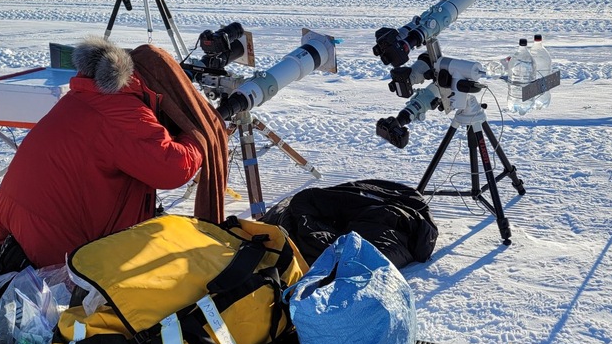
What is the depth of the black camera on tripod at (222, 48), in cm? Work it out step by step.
Edge pixels: (198, 45), (245, 45)
Real span ≈ 28.0 cm
Span in pixels = 245 − 198 = 47 px
Focal length ≈ 790 px
Depth = focal length × real span ÷ span in pixels = 790 × 28.0 ÷ 47 = 470.6 cm
